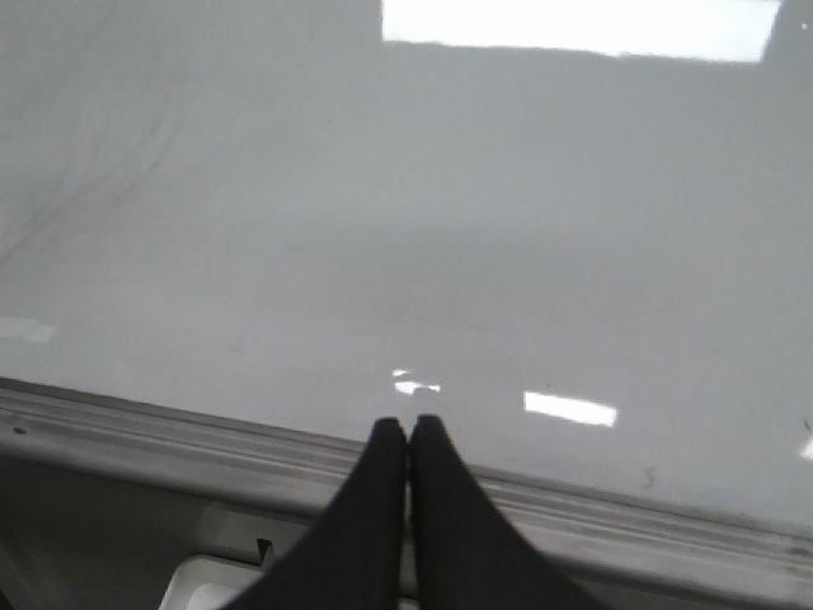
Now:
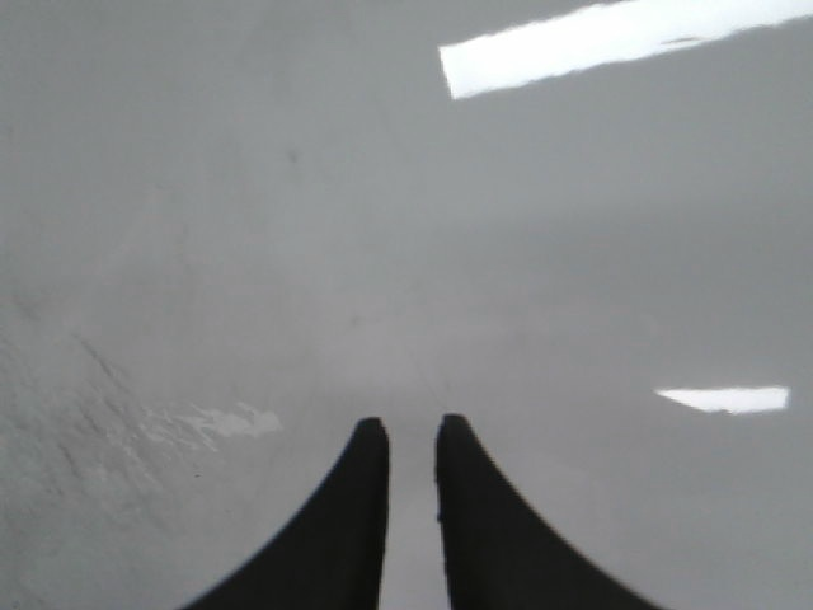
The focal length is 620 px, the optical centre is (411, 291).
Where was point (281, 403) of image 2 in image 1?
[68, 31]
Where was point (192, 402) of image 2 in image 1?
out of view
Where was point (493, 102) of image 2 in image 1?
out of view
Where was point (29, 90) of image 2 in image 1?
out of view
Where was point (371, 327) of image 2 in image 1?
out of view
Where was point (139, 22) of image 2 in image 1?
out of view
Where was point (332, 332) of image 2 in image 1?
out of view
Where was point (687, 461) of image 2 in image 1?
[608, 196]
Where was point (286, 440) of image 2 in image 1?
[62, 84]
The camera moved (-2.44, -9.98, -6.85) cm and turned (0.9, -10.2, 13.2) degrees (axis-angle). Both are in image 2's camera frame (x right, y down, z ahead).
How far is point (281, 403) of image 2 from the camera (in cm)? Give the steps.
Same point in image 1: (68, 31)
Lens distortion: small
Corrected for the turn = (68, 31) rotated by (-0.9, 10.2, -13.2) degrees = (158, 129)
Shift in y = 129 - 403 = -274 px
Pixels from centre = 129 - 291 = -162 px
Depth = (focal length × move down - pixels from centre × move ahead) / shift = (620 × (-9.98) - (-162) × (-6.85)) / (-274) = (-6187.6 - 1109.7) / (-274) = -7297.3 / (-274) = 26.6 cm
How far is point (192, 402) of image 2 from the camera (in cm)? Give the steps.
Same point in image 1: out of view, so can't triangulate
Estimated depth ≈ 27.8 cm
